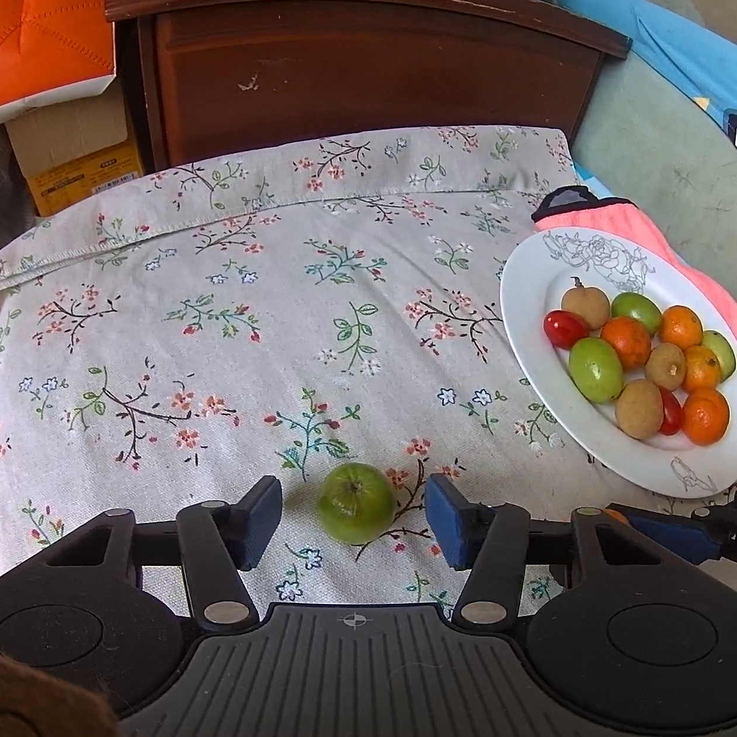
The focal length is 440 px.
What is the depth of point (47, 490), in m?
0.156
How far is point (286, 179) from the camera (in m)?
0.283
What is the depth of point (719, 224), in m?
0.300
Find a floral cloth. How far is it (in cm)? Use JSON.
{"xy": [239, 337], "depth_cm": 21.5}
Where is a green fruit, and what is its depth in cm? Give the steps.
Pixel: (356, 503)
Edges: (319, 494), (394, 514)
Span in the image = sqrt((394 - 319)^2 + (514 - 494)^2) = 78 px
Physical span: about 2.8 cm
Depth = focal length * physical span / span in the image = 440 * 2.8 / 78 = 15.8 cm
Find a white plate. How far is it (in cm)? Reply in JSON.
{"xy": [533, 302], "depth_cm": 23.6}
